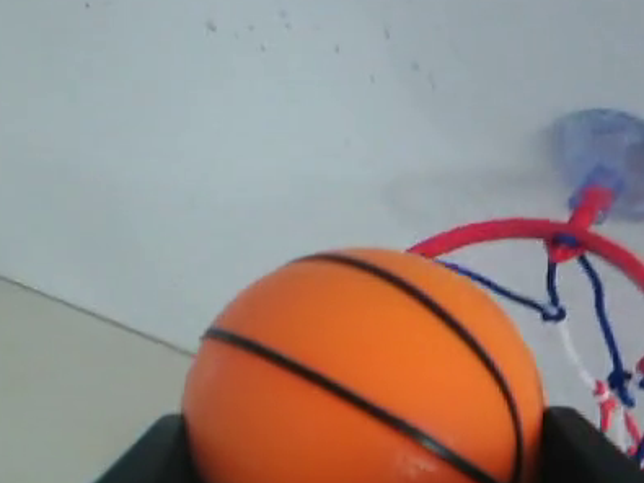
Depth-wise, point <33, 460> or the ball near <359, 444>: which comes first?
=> the ball near <359, 444>
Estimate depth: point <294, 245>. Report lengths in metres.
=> 0.380 metres
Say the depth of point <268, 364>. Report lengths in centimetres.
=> 10.4 centimetres
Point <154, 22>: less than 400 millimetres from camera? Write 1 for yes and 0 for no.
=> 1
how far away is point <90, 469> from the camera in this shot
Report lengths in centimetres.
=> 57.4 centimetres
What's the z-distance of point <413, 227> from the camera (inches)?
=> 12.2 inches
